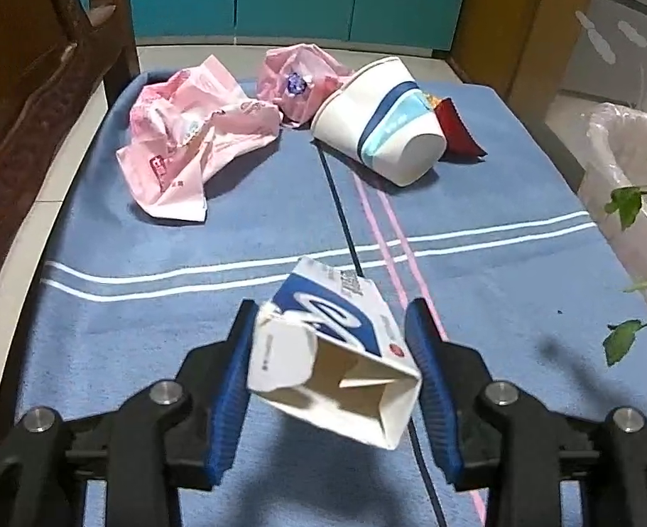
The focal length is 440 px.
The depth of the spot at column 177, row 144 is 26.8 cm.
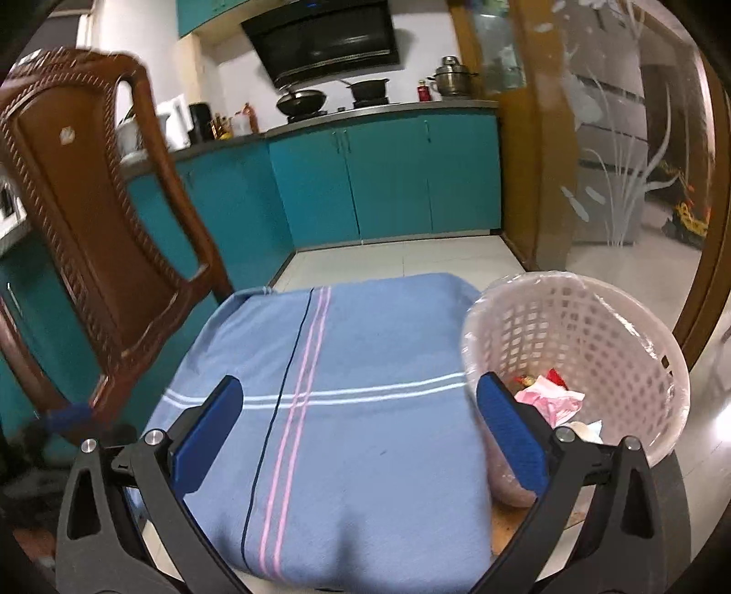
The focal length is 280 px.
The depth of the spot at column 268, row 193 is 138.0 cm.
